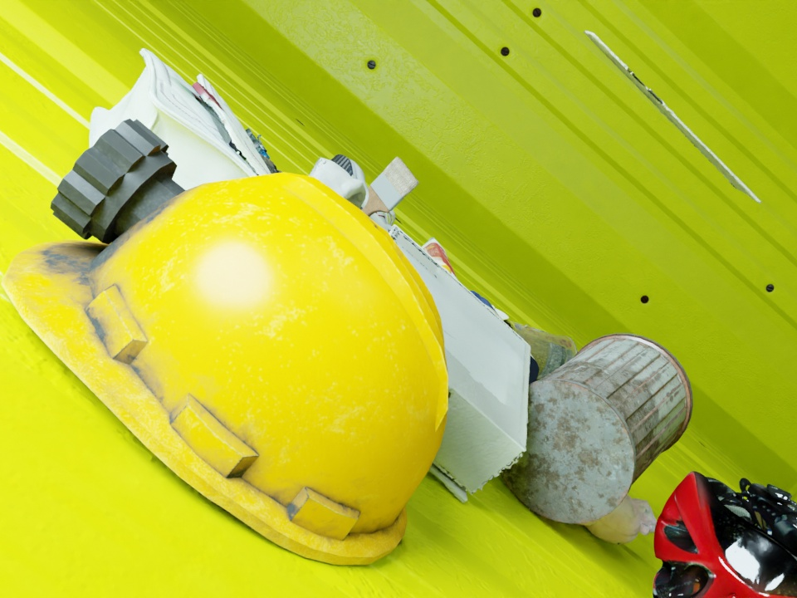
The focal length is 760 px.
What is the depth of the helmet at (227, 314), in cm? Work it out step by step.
Opposite edges: (58, 187), (438, 452)
Physical size ≈ 25.1 cm
Size in pixels = √((438 − 58)² + (452 − 187)²) = 463 px
Depth = focal length × physical size / size in pixels = 760 × 25.1 / 463 = 41.2 cm
